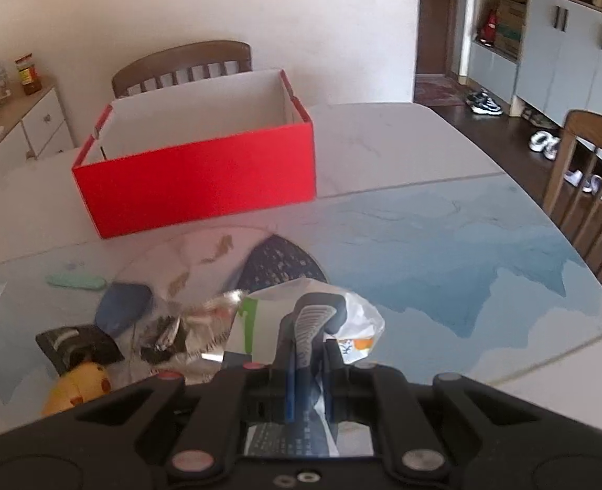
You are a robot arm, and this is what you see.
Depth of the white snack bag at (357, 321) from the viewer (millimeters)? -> ~151 millimeters.
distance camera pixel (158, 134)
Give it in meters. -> ~0.58 meters.
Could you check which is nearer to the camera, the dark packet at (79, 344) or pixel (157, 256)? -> The dark packet at (79, 344).
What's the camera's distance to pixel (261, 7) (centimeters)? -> ~108 centimeters.
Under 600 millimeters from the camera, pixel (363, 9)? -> No.
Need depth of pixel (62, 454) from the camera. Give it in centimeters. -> ~5 centimeters.
